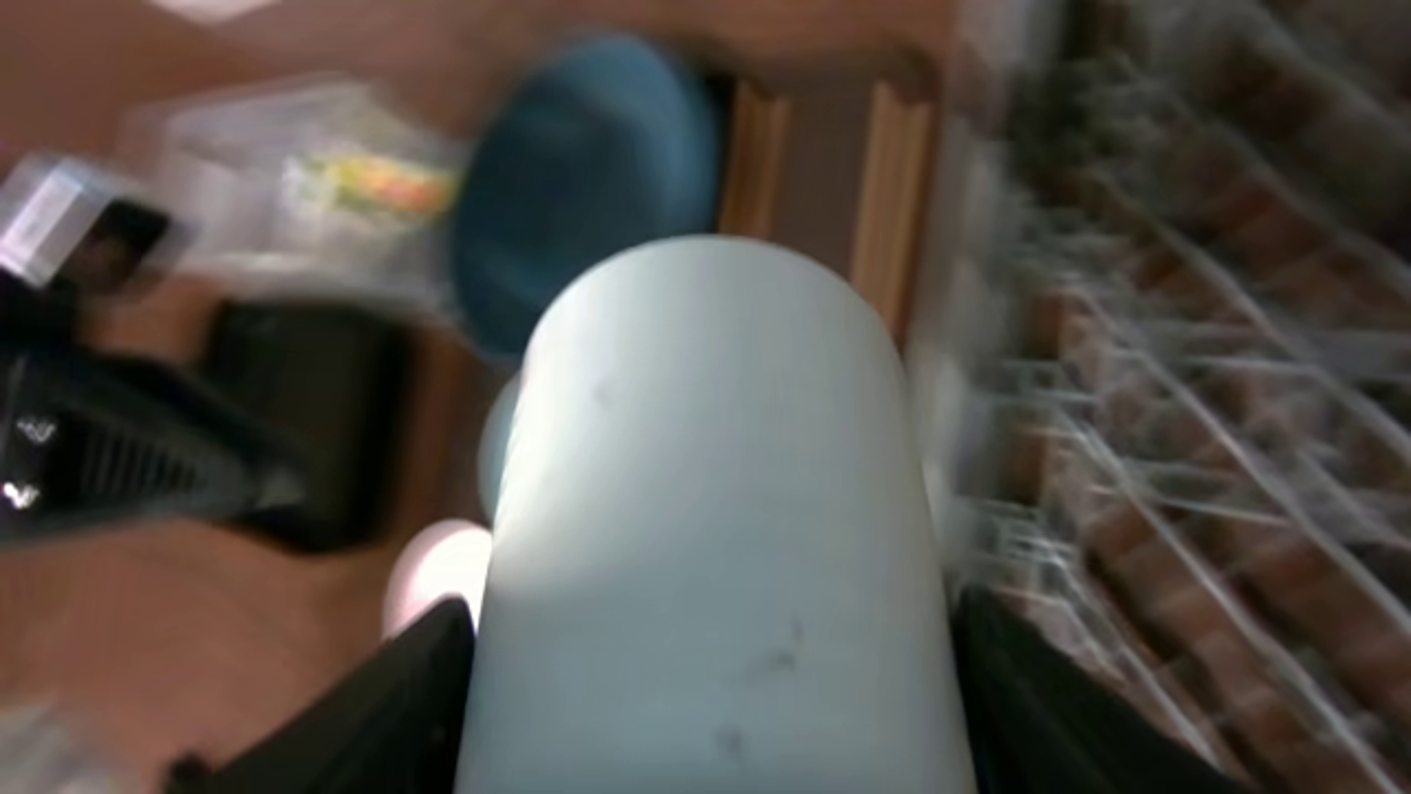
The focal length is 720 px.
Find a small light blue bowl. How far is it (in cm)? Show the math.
Position in the image: (596, 168)
Edge pixels: (451, 267), (706, 94)
Apparent size = √((706 - 451)² + (267 - 94)²) = 308 px
Actual size ≈ 19.7 cm
Depth = focal length × actual size / apparent size = 720 × 19.7 / 308 = 46.1 cm
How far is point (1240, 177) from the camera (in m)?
0.279
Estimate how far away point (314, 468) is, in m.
0.555
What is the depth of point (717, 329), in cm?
9.8
